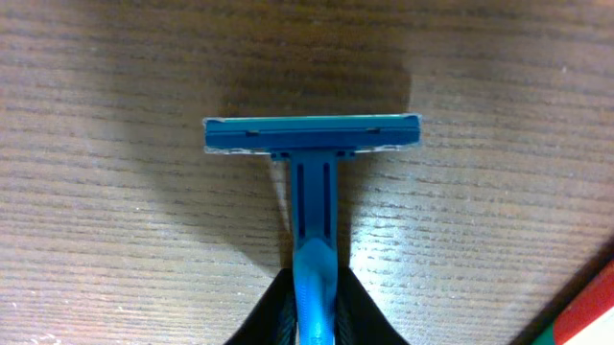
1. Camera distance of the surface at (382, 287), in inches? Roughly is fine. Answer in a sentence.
The distance from the camera to the surface at (382, 287) is 4in.
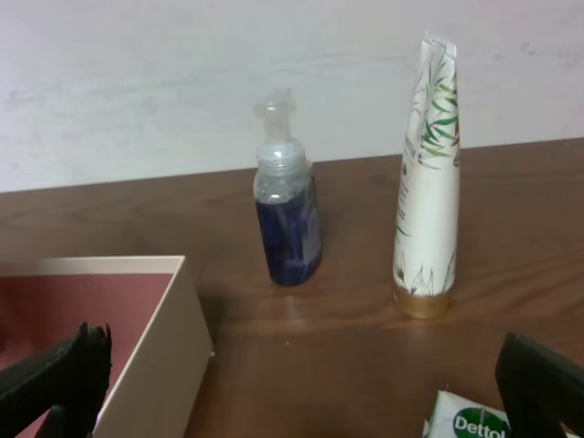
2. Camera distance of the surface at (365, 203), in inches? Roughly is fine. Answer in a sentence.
The distance from the camera to the surface at (365, 203) is 19in.
